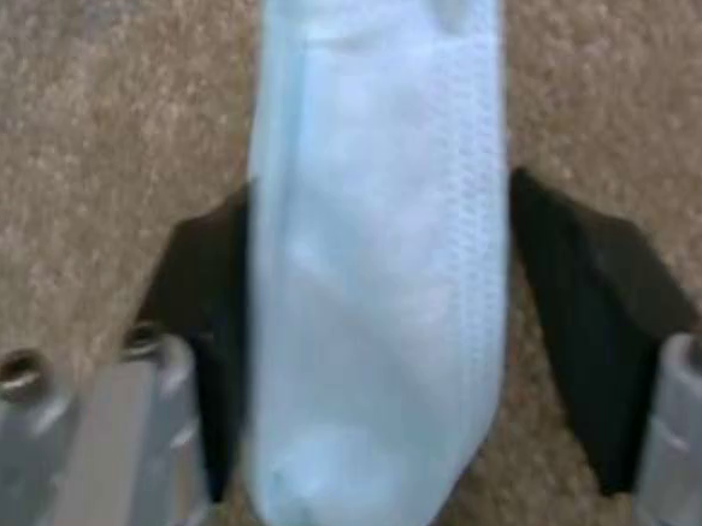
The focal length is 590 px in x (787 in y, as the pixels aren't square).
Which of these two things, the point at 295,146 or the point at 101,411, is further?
the point at 295,146

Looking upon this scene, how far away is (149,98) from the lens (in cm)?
16.1

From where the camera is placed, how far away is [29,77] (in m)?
0.172

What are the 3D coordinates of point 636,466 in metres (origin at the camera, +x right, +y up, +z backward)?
(0.043, -0.023, -0.090)

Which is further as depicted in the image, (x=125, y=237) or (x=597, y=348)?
(x=125, y=237)

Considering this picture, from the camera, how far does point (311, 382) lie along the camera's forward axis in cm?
11.8

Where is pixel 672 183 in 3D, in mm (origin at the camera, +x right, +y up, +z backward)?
(69, 13, -126)

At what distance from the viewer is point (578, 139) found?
0.132 metres

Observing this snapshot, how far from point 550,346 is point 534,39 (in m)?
0.059

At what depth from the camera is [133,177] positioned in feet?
0.512

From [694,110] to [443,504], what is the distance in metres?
0.085

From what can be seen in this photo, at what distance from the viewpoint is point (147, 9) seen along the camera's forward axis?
0.550 feet

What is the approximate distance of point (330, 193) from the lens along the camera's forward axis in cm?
11.6

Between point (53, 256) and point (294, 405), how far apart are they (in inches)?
3.22

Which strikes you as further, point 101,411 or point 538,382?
point 538,382

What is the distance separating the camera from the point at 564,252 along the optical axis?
0.340 feet

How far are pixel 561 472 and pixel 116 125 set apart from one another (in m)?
0.131

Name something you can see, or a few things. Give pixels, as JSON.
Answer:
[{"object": "folded pale blue mask", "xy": [375, 269]}]
